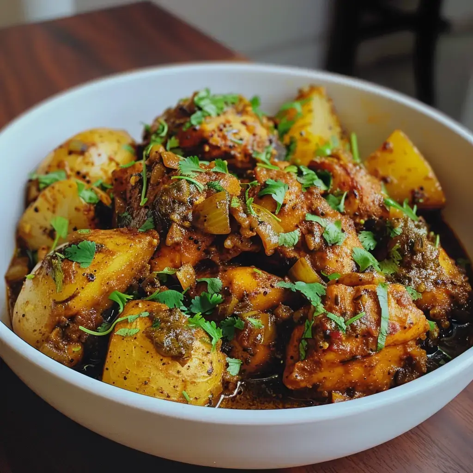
**Question:** If I'm looking through this camera, how far away is the chopped coriander garnish @ (111, 326)?
(a) 28.0 in
(b) 40.2 in
(c) 13.5 in
(d) 19.4 in
**Answer:** (c) 13.5 in

**Question:** depth of the potato chunk @ (79, 291)
(a) 13.5 in
(b) 7.0 in
**Answer:** (a) 13.5 in

**Question:** Which one's nearer, the chicken piece @ (358, 343) or the point at (450, 222)?
(a) the chicken piece @ (358, 343)
(b) the point at (450, 222)
**Answer:** (a) the chicken piece @ (358, 343)

**Question:** Work out how far the fresh cilantro leaf @ (384, 314) is from the camera's viewpoint.
(a) 12.8 in
(b) 25.5 in
**Answer:** (a) 12.8 in

